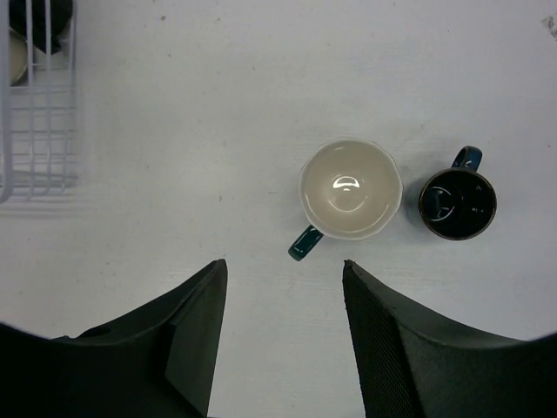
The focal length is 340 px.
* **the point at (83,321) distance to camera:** 17.0 in
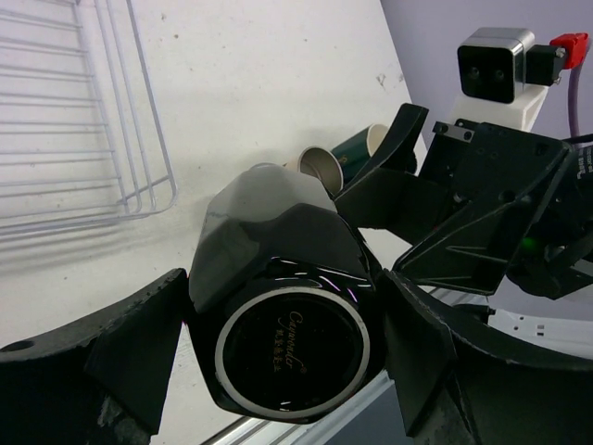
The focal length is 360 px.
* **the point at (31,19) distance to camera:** 14.9 in
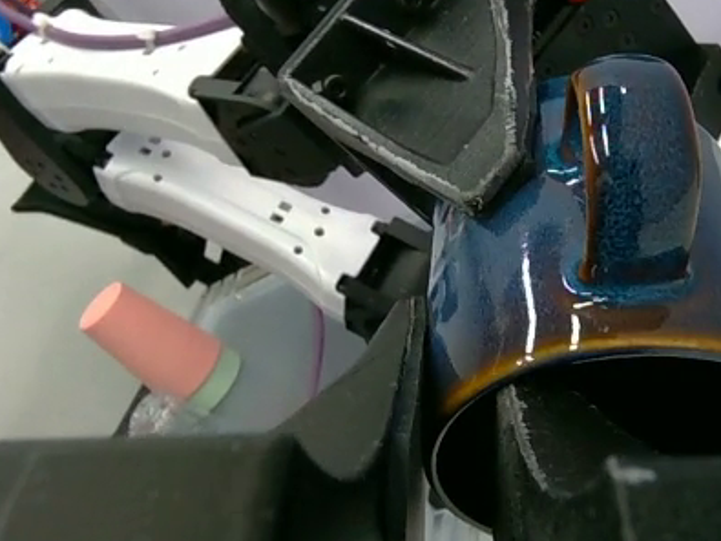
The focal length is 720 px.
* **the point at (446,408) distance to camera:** 4.2 in
